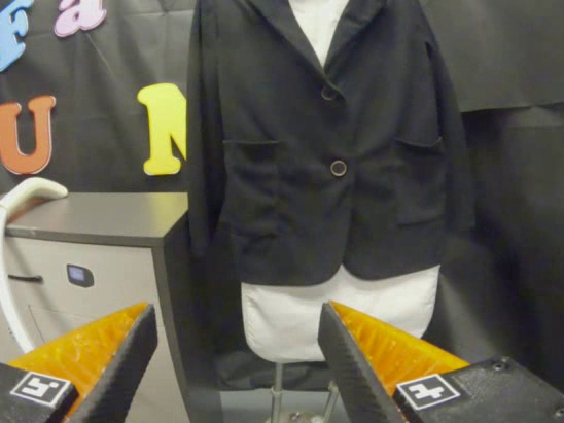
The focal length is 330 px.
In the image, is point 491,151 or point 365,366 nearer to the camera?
point 365,366

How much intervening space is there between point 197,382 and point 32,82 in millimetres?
1199

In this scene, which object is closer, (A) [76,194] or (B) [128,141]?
(A) [76,194]

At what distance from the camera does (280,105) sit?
46.5 centimetres

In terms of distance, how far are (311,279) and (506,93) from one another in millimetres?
622

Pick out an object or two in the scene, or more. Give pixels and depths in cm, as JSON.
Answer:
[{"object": "plain black button-front blazer", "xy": [323, 133], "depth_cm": 47.1}, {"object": "white cloth mannequin torso", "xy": [287, 320], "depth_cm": 53.9}, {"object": "grey cabinet", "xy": [75, 266], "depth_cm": 39.9}]

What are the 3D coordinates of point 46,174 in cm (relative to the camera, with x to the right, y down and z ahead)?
(-81.9, -12.8, 94.2)

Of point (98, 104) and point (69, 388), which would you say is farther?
point (98, 104)

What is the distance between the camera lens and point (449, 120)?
0.520 meters

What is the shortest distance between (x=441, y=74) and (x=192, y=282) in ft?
2.024

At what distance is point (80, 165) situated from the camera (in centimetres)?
95.2

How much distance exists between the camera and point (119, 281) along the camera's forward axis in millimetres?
405

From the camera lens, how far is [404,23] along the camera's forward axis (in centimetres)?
46.8

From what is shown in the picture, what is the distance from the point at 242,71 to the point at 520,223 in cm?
66.8

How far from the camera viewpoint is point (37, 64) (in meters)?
0.831

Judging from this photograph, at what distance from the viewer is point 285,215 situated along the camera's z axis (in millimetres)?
492

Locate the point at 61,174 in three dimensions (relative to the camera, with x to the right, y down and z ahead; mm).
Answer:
(-754, -128, 950)

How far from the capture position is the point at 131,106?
3.026ft
